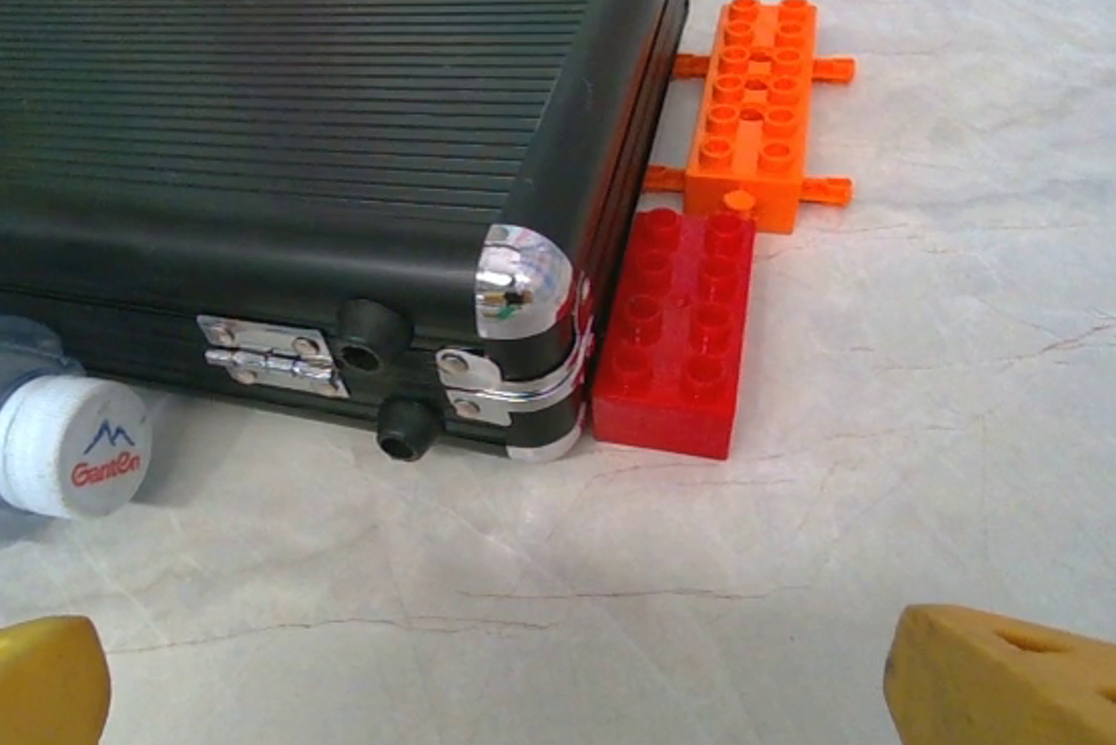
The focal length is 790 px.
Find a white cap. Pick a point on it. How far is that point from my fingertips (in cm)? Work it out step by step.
Where the fingertips would meet: at (495, 655), depth ≈ 9.3 cm
White cap: at (71, 444), depth ≈ 16.6 cm
Forward = object depth − fingertip depth = 16.6 − 9.3 = 7.3 cm
Right of the fingertips ≈ -8.9 cm
Down from the fingertips ≈ -1.7 cm
Straight-line distance = √(forward² + right² + down²) = √(7.3² + (-8.9)² + (-1.7)²) = 11.6 cm
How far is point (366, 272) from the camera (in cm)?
15.1
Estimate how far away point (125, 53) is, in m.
0.219
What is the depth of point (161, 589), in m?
0.183
